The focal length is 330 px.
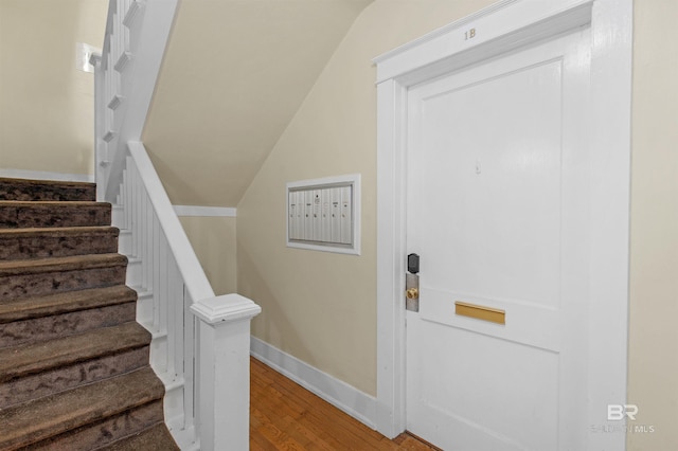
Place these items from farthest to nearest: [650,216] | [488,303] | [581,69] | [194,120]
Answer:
[194,120] → [488,303] → [581,69] → [650,216]

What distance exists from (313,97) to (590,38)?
61.1 inches

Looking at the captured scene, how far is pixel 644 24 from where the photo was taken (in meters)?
1.12

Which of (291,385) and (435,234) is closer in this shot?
(435,234)

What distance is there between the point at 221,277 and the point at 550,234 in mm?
2671

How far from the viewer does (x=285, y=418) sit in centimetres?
204

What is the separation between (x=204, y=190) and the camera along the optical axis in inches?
110

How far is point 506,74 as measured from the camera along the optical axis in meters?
1.52

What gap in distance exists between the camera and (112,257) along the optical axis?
1869 millimetres

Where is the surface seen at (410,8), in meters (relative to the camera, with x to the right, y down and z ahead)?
(0.38, -1.15, 1.77)

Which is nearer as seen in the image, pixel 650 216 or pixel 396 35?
pixel 650 216

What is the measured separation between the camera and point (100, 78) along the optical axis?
2.30 m

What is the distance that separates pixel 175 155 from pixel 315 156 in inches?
38.4

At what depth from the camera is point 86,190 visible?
7.84 feet

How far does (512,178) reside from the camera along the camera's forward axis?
1518 millimetres

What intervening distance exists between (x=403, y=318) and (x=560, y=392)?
0.78m

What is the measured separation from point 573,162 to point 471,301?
76 cm

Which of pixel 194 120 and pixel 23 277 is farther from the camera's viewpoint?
pixel 194 120

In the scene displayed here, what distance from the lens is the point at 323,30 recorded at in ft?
6.64

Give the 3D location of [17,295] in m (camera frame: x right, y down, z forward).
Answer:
(-1.55, 0.34, 1.61)

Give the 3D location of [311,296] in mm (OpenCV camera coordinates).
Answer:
(-194, 514, 2400)

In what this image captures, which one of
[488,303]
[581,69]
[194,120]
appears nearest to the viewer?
[581,69]

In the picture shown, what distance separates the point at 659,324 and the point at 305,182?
1931 millimetres
